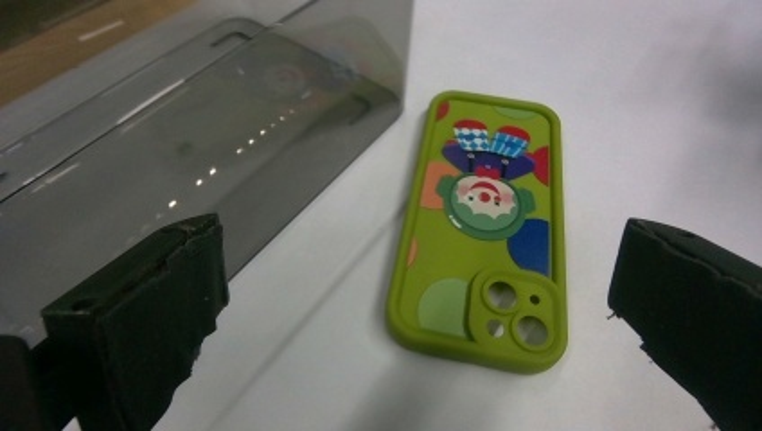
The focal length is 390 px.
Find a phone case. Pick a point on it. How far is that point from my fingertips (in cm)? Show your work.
Where the fingertips would meet: at (414, 241), depth ≈ 11.4 cm
Phone case: at (477, 291), depth ≈ 16.7 cm
Ahead = object depth - fingertip depth = 16.7 - 11.4 = 5.3 cm
Right of the fingertips ≈ 3.1 cm
Down from the fingertips ≈ 2.5 cm
Distance = √(ahead² + right² + down²) = √(5.3² + 3.1² + 2.5²) = 6.6 cm
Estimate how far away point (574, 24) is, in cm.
28.7
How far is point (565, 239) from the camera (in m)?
0.194
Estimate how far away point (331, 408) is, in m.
0.154
